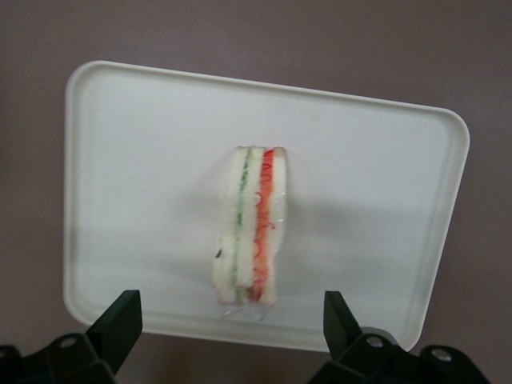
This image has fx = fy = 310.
In the wrist camera view, aligning the jaws with the tray located at (121,160) takes a move of 122mm to the left and 63mm up.
Measured along the approach axis, the fingertips are short of the tray located at (121,160) by 155mm.
